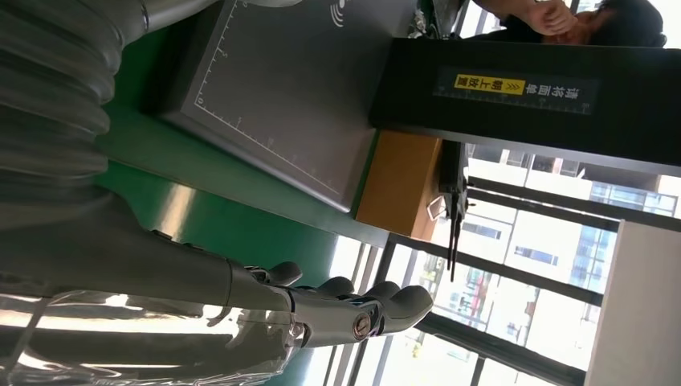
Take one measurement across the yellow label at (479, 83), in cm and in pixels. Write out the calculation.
Real size ≈ 9.4 cm
Edge pixels: (455, 81), (523, 87)
Apparent size = √((523 - 455)² + (87 - 81)²) = 68 px
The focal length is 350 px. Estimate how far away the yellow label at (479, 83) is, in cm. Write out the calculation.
Depth = focal length × real size / apparent size = 350 × 9.4 / 68 = 48.4 cm
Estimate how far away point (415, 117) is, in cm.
53.4
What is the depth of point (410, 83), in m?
0.546
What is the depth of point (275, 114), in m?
0.362
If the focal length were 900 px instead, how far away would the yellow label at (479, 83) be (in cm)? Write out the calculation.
Depth = focal length × real size / apparent size = 900 × 9.4 / 68 = 124.4 cm
